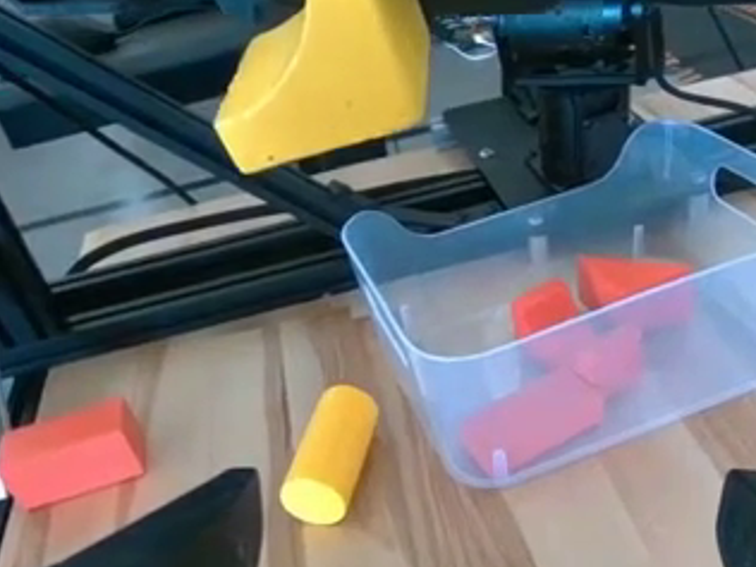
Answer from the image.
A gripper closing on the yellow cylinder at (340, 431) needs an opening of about 1.2 in.
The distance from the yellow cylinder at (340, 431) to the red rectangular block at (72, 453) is 5.1 in.
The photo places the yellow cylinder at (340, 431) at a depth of 13.8 in.
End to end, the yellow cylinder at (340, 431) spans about 2.6 in.
